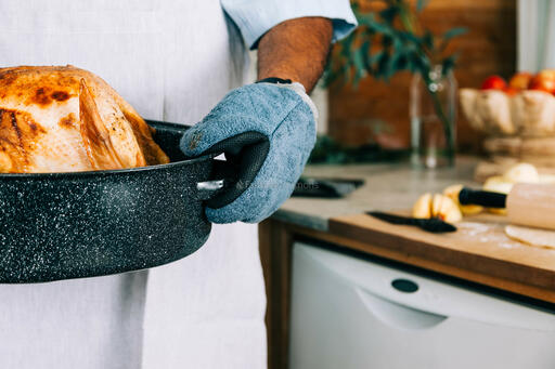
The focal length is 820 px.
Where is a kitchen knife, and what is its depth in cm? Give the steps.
Location: (415, 222)
Opposite edges: (366, 213), (455, 228)
Size in the image = sqrt((455 - 366)^2 + (228 - 213)^2) = 90 px
Physical size: about 15.9 cm
Distance from the camera = focal length * physical size / size in the image = 820 * 15.9 / 90 = 144.9 cm
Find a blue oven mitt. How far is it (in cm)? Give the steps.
Location: (256, 147)
Opposite edges: (226, 222), (282, 83)
Size in the image = sqrt((282 - 226)^2 + (222 - 83)^2) = 150 px
Physical size: about 18.9 cm
Distance from the camera = focal length * physical size / size in the image = 820 * 18.9 / 150 = 103.3 cm
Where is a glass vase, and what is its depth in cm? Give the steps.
Location: (433, 119)
Opposite edges: (433, 167), (434, 66)
Size in the image = sqrt((434 - 433)^2 + (167 - 66)^2) = 101 px
Physical size: about 28.1 cm
Distance from the camera = focal length * physical size / size in the image = 820 * 28.1 / 101 = 228.1 cm
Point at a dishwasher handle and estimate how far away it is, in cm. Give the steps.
Location: (398, 313)
Opposite edges: (358, 297), (439, 324)
Size in the image = sqrt((439 - 358)^2 + (324 - 297)^2) = 85 px
Physical size: about 15.7 cm
Distance from the camera = focal length * physical size / size in the image = 820 * 15.7 / 85 = 151.5 cm
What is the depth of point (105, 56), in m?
1.251
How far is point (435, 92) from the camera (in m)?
2.234
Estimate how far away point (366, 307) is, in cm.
153.1
